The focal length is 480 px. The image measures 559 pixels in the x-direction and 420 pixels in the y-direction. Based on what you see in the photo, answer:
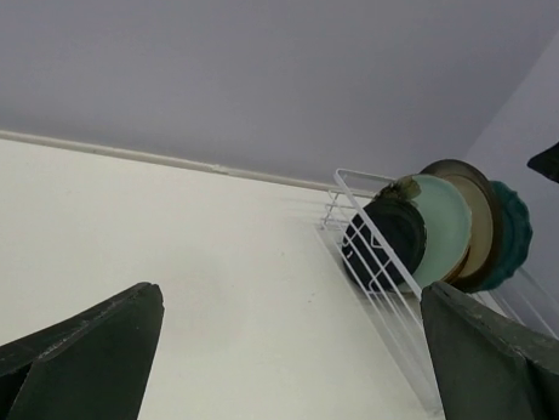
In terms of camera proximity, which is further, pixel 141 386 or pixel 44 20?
pixel 44 20

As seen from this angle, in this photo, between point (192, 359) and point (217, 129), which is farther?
point (217, 129)

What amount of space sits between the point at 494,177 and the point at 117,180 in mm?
763

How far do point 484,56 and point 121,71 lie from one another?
662 millimetres

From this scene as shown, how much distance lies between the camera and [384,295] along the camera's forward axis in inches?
27.46

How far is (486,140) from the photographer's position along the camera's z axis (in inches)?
40.66

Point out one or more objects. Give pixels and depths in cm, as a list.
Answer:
- white table (161, 244): 63.5 cm
- rack (386, 274): 67.9 cm
- plates (443, 225): 69.1 cm

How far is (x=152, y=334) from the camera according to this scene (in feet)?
0.470

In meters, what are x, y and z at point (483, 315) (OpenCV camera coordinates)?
(0.048, 0.024, 0.107)

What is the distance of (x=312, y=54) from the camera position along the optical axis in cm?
78.9

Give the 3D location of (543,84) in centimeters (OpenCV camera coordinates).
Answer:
(53.4, -25.4, 93.5)

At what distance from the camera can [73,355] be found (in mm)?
97

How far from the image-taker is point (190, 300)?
0.580 metres

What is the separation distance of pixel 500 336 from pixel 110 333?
89 millimetres

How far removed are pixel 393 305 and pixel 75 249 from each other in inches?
17.42

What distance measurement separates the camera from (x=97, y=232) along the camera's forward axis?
60.5 centimetres

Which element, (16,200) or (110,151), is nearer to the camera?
(16,200)

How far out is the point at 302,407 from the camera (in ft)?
1.710
